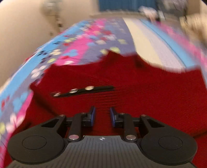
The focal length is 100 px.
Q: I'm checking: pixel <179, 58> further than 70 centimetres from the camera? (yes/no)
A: no
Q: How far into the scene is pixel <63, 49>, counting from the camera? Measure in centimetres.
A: 44.4 centimetres
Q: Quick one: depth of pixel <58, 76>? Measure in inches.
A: 9.2 inches
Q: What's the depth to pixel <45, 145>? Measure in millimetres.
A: 43 millimetres
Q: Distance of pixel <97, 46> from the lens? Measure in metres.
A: 0.424 metres
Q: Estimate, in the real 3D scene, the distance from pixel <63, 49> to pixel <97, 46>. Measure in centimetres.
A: 17.6 centimetres
